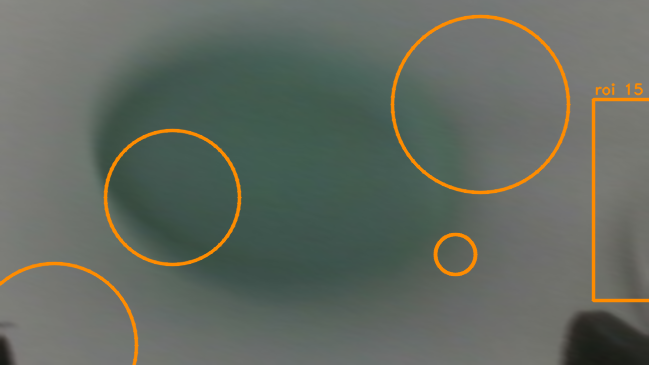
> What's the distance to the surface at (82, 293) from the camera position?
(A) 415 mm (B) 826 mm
A
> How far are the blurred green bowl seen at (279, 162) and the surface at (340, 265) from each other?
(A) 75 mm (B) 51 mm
A
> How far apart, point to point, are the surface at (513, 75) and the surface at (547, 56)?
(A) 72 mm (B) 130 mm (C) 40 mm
C
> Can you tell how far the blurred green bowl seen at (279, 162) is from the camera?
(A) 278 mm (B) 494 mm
B
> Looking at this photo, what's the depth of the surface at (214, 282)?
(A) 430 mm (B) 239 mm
A
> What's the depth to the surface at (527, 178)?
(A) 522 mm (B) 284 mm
A
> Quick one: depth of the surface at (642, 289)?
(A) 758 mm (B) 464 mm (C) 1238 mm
B
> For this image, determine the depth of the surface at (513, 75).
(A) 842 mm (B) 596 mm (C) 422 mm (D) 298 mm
B
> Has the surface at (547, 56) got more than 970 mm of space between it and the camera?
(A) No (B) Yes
A
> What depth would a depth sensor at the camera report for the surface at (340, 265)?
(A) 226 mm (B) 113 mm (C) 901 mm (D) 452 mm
D
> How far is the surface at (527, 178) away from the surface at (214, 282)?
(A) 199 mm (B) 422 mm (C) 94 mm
A
